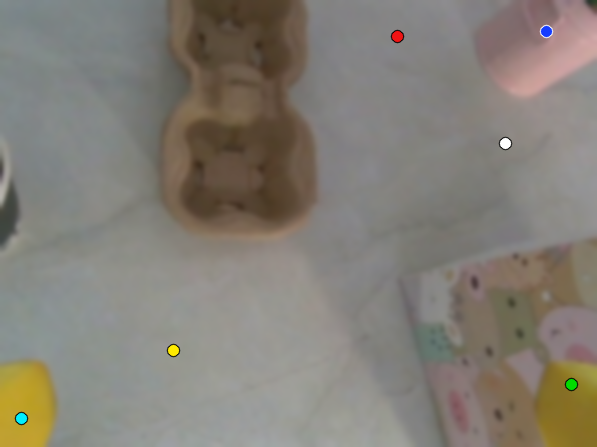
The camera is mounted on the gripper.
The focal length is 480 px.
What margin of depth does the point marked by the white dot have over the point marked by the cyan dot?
15.2 inches.
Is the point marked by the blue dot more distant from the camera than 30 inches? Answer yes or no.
No.
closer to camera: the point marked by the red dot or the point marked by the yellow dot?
The point marked by the yellow dot.
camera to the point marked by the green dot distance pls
3.3 inches.
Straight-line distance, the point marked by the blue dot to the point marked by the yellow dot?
15.7 inches.
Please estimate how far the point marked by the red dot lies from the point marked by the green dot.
16.8 inches.
